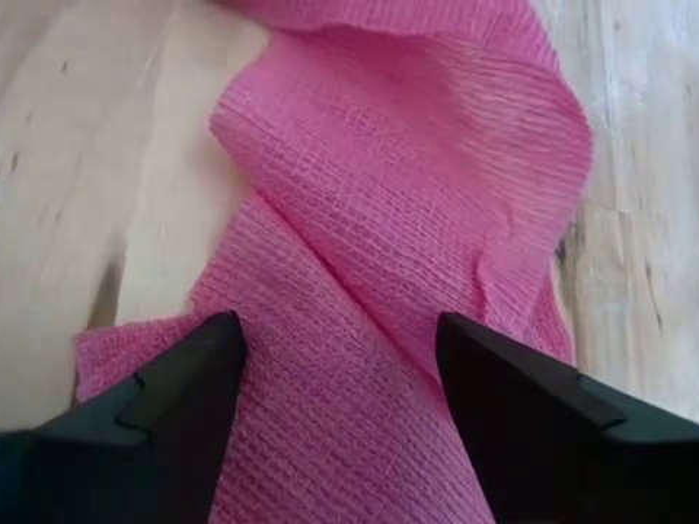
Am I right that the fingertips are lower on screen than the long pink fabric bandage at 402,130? Yes.
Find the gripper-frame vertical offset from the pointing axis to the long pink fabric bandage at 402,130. Up by 1.7 in.
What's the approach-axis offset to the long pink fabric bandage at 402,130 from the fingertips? 1.2 in.
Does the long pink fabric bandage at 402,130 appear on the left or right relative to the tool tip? Right.
